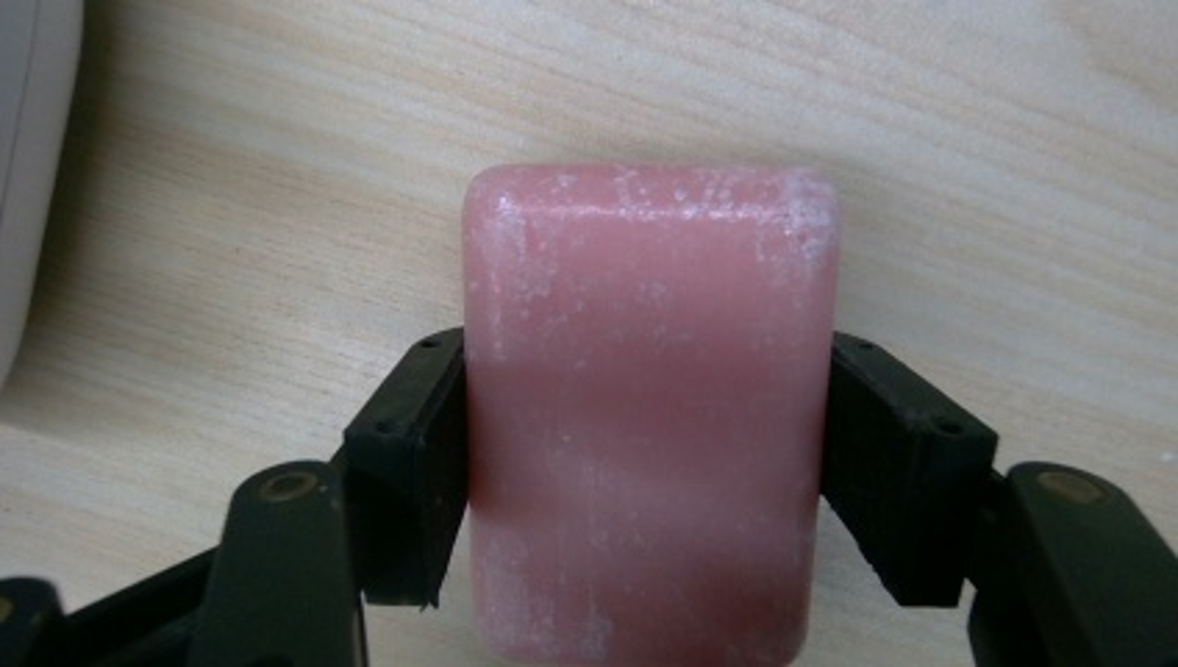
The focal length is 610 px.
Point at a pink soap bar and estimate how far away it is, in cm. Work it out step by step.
Pixel: (651, 270)
Opposite edges: (470, 412), (820, 418)
Apparent span = sqrt((820 - 470)^2 + (418 - 412)^2) = 350 px
True span: about 4.6 cm
Depth = focal length * true span / apparent span = 610 * 4.6 / 350 = 8.0 cm
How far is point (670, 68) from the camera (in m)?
0.103
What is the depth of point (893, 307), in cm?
10.7
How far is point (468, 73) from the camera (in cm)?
10.6
